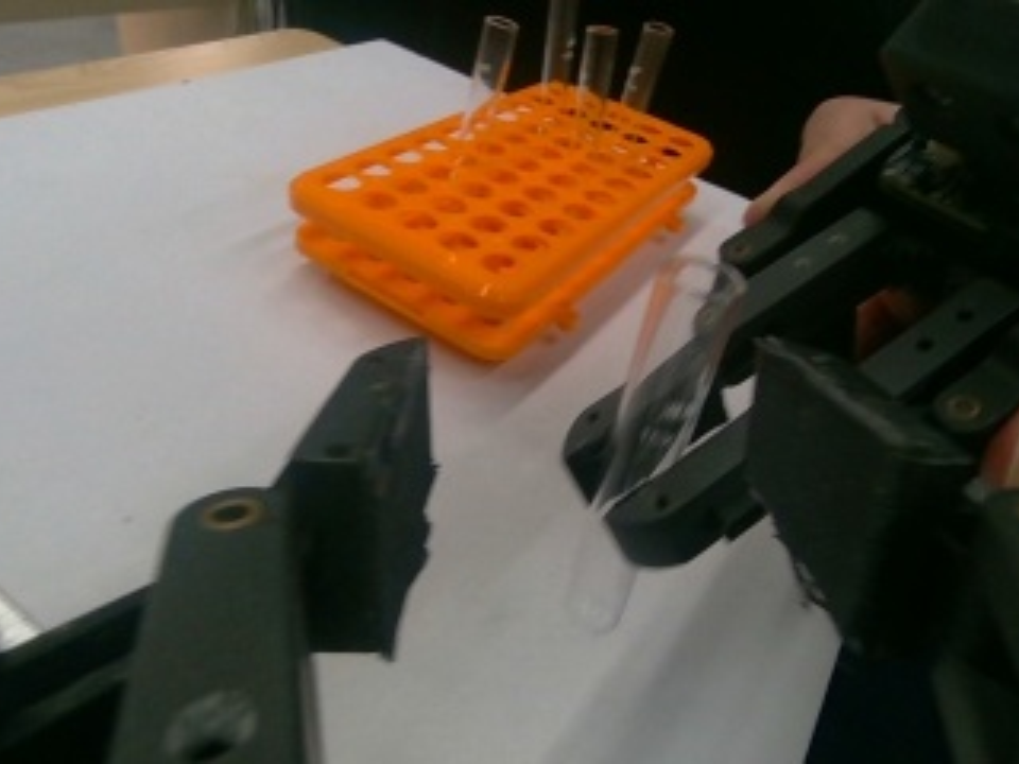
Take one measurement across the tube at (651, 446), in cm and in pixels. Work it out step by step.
Physical span: about 1.4 cm
Endpoints: (611, 434), (678, 454)
Span in pixels = sqrt((678 - 611)^2 + (454 - 434)^2) = 70 px
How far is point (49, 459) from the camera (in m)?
0.235
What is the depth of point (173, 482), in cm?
23.8
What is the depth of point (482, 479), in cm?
26.5
